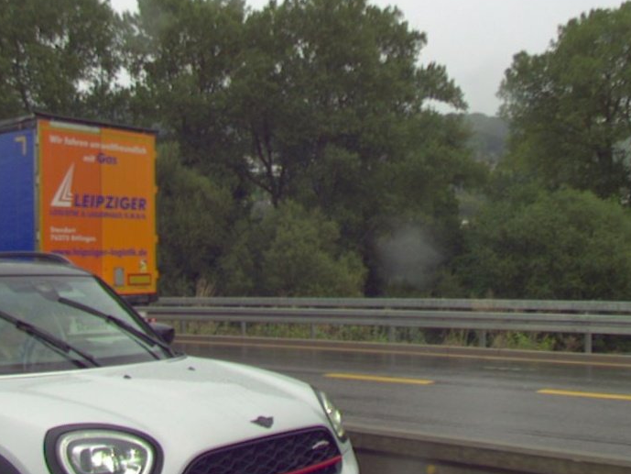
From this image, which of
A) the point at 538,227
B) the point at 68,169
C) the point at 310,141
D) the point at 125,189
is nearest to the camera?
the point at 68,169

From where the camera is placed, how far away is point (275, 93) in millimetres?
69795

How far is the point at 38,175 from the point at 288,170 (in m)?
61.2

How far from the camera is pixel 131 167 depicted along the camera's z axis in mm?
14195

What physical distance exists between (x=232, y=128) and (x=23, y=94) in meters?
17.6

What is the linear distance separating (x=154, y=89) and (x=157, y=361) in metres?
71.6

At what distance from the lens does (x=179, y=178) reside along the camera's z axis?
49.3 feet

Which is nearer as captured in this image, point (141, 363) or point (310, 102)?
point (141, 363)

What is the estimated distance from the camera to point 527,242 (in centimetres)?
7371

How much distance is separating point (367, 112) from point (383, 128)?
4.64 m

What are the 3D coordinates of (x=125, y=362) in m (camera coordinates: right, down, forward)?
(-1.02, 0.65, 4.81)

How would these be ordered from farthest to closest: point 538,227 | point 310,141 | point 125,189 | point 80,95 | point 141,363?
point 310,141, point 538,227, point 80,95, point 125,189, point 141,363

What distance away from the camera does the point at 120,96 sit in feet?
230

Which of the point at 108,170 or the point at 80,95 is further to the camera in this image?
the point at 80,95

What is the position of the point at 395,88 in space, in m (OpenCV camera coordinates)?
(6.17, -11.38, 73.36)

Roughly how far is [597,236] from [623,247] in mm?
2096

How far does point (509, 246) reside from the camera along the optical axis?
7463 centimetres

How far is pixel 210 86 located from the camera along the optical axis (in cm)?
7507

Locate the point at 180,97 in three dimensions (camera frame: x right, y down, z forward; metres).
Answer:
(-10.19, -10.23, 68.71)

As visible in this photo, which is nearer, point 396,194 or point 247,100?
point 247,100

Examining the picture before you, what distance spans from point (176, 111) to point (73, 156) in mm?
57560

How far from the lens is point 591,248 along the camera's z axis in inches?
2808

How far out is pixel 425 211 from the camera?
74306mm
